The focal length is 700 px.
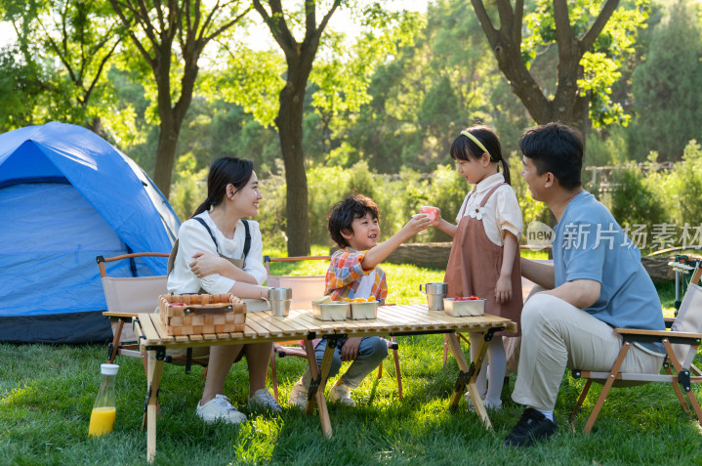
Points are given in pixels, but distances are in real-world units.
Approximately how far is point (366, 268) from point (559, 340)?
1.00 m

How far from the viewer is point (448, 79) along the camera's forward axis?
29639mm

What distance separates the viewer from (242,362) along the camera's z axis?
15.8 feet

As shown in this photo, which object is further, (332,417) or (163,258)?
(163,258)

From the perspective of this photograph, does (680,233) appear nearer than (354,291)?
No

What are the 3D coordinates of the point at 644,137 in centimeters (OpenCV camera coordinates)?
(961, -313, 2287)

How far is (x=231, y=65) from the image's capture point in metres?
14.0

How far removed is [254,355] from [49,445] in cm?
104

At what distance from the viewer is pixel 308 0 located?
397 inches

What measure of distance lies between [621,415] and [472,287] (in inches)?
39.4

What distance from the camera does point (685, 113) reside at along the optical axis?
2263 cm

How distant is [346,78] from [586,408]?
1034 cm

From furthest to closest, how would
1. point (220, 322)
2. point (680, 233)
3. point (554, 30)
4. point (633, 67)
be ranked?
point (633, 67) → point (680, 233) → point (554, 30) → point (220, 322)

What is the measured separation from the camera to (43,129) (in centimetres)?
599

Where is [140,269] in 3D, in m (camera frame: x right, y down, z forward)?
(-1.73, 0.30, 5.73)

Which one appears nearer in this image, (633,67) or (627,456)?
(627,456)

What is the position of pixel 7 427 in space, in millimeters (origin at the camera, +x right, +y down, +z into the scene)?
(-1658, 938, 3375)

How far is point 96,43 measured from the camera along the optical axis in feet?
45.9

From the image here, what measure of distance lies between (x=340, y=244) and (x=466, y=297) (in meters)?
0.75

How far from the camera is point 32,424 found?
3.39 meters

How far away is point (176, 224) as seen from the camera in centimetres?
658

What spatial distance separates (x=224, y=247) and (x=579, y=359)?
1848 millimetres

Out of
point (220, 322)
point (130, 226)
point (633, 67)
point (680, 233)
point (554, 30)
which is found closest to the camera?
point (220, 322)
